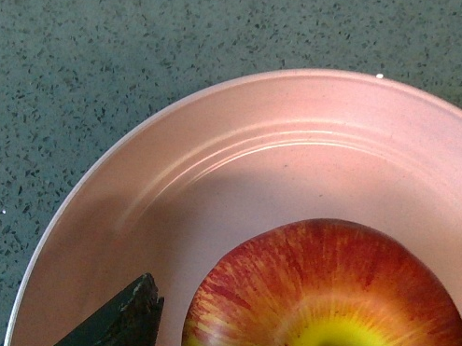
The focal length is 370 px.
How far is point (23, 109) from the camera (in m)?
0.172
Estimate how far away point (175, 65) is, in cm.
18.1
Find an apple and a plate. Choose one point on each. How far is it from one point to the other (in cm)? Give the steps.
Apple: pixel (327, 325), depth ≈ 8.2 cm
Plate: pixel (283, 97), depth ≈ 15.2 cm
Offset across the image ≈ 7.0 cm
Depth offset = 15.2 - 8.2 = 7.0 cm
Total distance = sqrt(offset across the image^2 + depth offset^2) = sqrt(7.0^2 + 7.0^2) = 9.9 cm
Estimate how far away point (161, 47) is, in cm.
18.4
